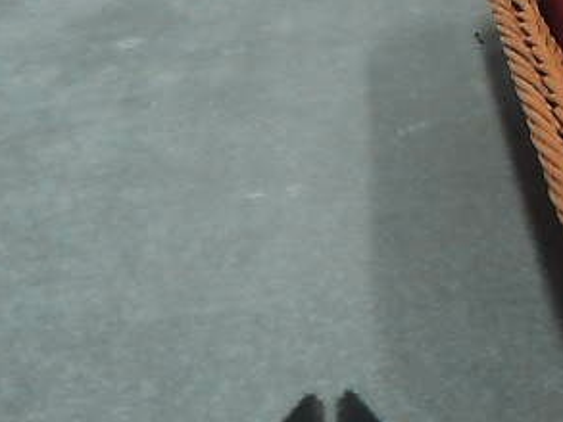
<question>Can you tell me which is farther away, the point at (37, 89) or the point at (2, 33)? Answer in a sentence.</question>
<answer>As for the point at (37, 89) and the point at (2, 33), the farther away is the point at (2, 33).</answer>
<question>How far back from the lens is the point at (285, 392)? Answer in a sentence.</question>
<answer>The point at (285, 392) appears at a camera distance of 28.2 cm.</answer>
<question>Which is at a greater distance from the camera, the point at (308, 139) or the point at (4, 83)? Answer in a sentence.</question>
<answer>As for the point at (308, 139) and the point at (4, 83), the farther away is the point at (4, 83).</answer>
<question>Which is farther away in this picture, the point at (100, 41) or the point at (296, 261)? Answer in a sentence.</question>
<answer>Between the point at (296, 261) and the point at (100, 41), the one that lies farther from the camera is the point at (100, 41).</answer>
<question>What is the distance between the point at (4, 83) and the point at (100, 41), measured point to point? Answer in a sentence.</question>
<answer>The direct distance between the point at (4, 83) and the point at (100, 41) works out to 6.6 cm.</answer>
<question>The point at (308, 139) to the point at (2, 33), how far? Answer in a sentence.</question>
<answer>The direct distance between the point at (308, 139) and the point at (2, 33) works out to 29.4 cm.</answer>
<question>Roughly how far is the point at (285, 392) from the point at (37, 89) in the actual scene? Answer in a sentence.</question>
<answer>The segment joining the point at (285, 392) and the point at (37, 89) has a length of 30.1 cm.</answer>
